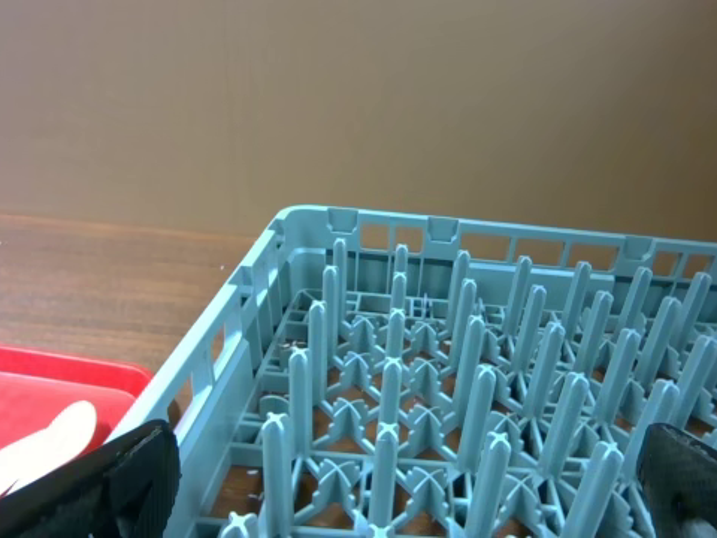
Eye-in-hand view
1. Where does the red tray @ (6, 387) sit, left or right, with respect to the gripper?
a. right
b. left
b
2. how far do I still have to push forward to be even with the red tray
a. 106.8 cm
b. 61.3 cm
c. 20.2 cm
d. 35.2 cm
c
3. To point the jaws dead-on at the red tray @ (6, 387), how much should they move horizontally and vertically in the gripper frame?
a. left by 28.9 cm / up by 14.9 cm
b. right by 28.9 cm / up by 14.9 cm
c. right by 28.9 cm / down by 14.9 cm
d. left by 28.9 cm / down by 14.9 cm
d
